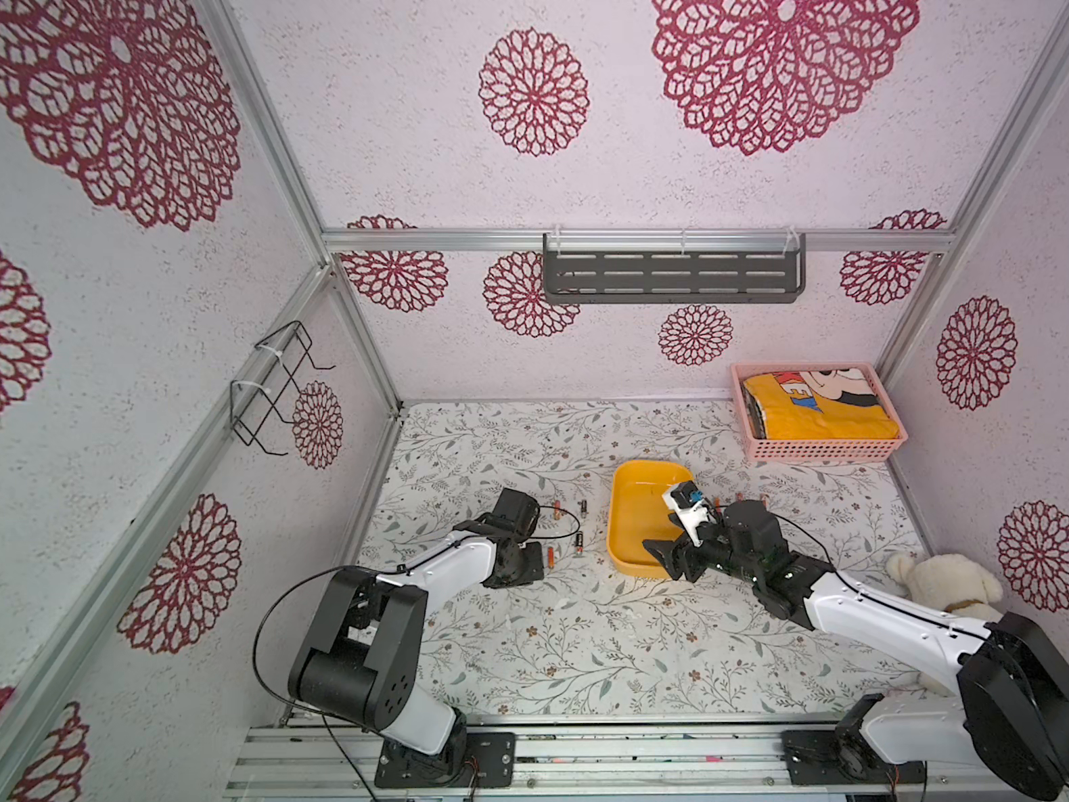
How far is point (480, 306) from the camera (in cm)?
108.1
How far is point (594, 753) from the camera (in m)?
0.77
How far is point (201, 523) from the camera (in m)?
0.69
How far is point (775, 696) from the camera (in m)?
0.82
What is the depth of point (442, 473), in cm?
110.9
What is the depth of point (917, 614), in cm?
51.0
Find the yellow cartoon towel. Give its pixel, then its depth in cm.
(821, 404), 113.8 cm
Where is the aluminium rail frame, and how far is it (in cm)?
(478, 765), 74.8 cm
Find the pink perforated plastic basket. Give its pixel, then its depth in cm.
(790, 412), 109.0 cm
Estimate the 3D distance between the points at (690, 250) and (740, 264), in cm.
9.8
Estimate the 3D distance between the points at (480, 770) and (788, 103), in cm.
113.0
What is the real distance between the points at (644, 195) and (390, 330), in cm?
62.2
